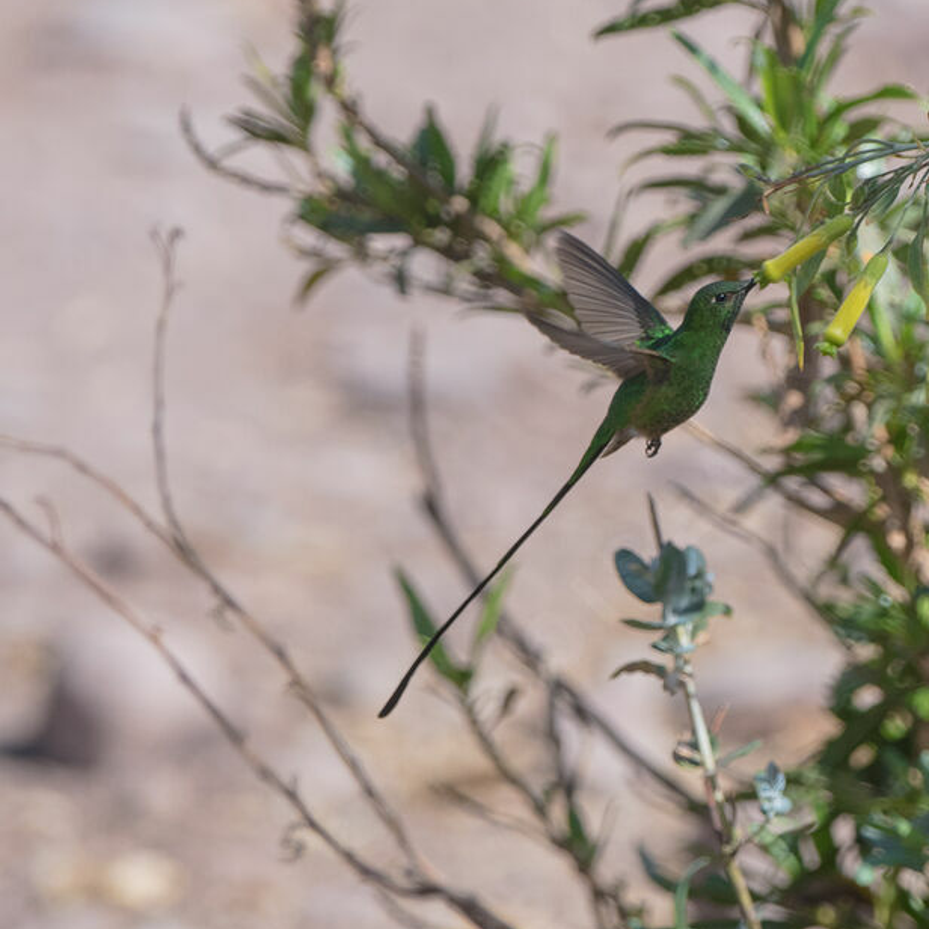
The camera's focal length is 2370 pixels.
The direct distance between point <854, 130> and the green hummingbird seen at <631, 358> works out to 9in.
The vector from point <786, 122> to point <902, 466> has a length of 8in.
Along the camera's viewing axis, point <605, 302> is 39in out.
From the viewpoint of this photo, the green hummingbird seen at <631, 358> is 38in away.
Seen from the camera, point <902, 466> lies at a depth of 48in.
